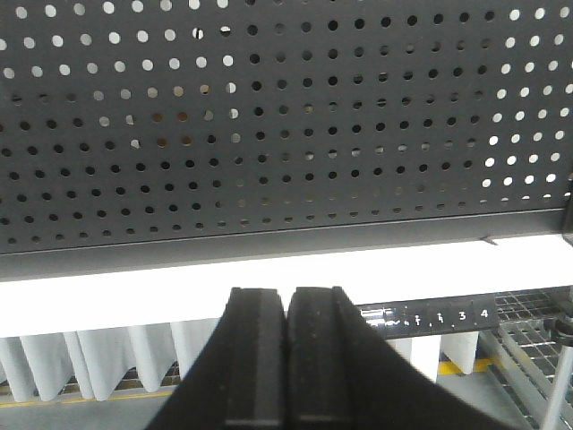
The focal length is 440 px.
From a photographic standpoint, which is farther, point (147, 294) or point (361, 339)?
point (147, 294)

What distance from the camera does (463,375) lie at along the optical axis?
4.174 feet

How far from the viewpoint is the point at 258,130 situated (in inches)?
11.46

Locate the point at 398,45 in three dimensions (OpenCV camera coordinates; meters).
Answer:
(0.070, -0.096, 0.275)

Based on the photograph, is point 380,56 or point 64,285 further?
point 64,285

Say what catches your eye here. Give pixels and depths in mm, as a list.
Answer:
- pegboard (268, 133): 292 mm

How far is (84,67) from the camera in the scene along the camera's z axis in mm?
267

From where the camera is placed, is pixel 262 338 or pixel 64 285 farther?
pixel 64 285

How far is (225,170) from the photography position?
302mm

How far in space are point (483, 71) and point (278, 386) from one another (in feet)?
0.90

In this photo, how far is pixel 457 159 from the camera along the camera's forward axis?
0.31m

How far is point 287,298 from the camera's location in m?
0.30

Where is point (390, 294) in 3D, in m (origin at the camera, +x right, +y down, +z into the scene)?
(0.075, 0.067, 0.319)

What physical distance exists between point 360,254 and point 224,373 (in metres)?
0.26

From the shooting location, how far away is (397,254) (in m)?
0.33

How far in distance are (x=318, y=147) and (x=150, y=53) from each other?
0.12m

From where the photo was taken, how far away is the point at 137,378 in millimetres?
1284

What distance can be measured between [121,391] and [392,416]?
54.03 inches
